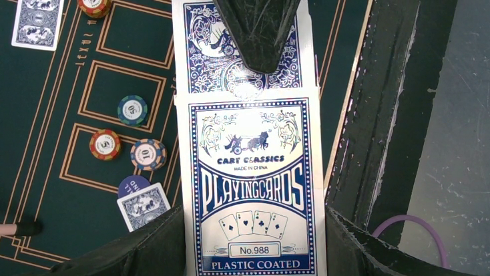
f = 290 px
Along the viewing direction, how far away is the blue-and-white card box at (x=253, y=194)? Around 12.7 centimeters.
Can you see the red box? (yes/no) No.
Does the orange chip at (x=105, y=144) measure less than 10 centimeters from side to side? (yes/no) Yes.
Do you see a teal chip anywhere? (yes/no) Yes.
